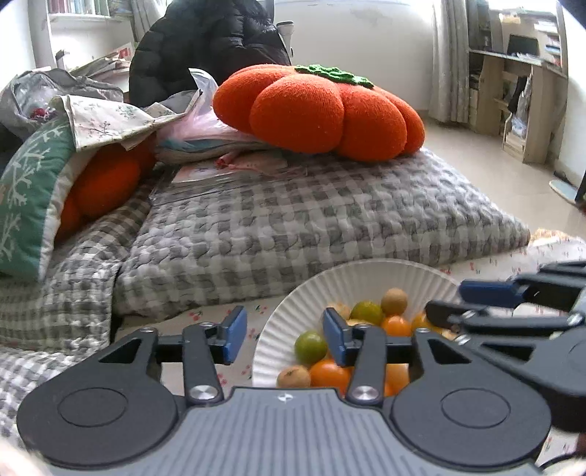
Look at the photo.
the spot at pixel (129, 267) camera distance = 0.305 meters.
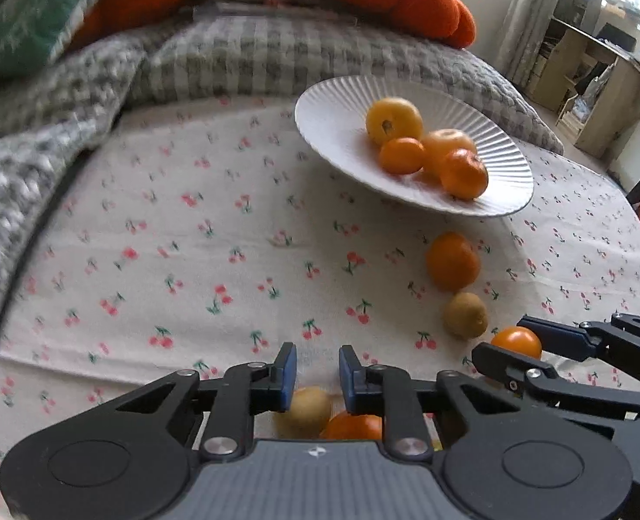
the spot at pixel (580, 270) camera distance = 0.242 meters.
